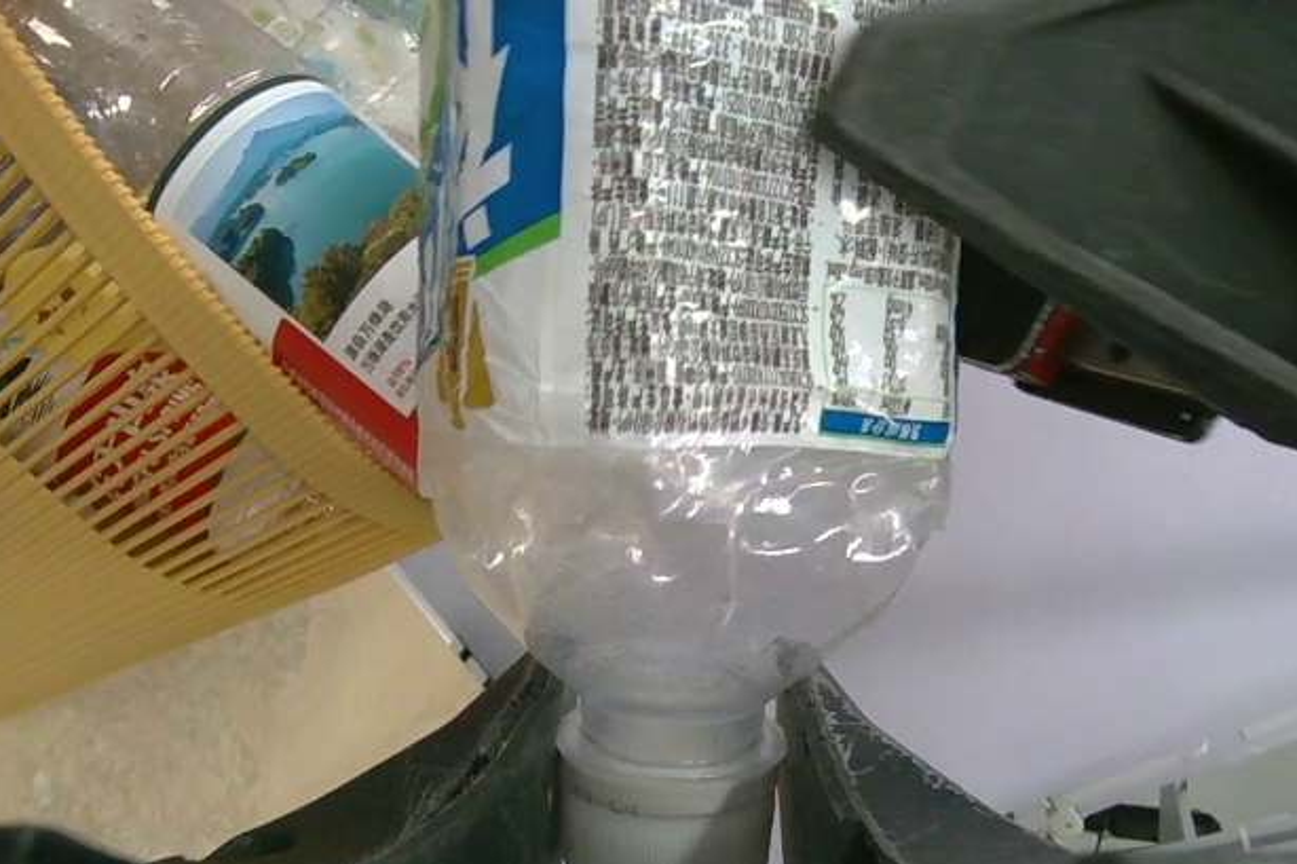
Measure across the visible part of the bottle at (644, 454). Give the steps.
Real size ≈ 6.0 cm
Edges: (423, 454), (947, 454)
Apparent size = 947 - 423 = 524 px
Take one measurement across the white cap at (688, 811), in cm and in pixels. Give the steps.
Real size ≈ 2.6 cm
Edges: (564, 806), (772, 816)
Apparent size = √((772 - 564)² + (816 - 806)²) = 208 px
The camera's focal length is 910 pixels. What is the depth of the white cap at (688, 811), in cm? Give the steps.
Distance from the camera = focal length · real size / apparent size = 910 · 2.6 / 208 = 11.4 cm
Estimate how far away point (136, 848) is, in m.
0.422
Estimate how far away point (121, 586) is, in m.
0.277
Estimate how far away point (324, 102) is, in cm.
20.6
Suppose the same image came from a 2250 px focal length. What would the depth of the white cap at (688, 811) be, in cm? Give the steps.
Distance from the camera = focal length · real size / apparent size = 2250 · 2.6 / 208 = 28.1 cm
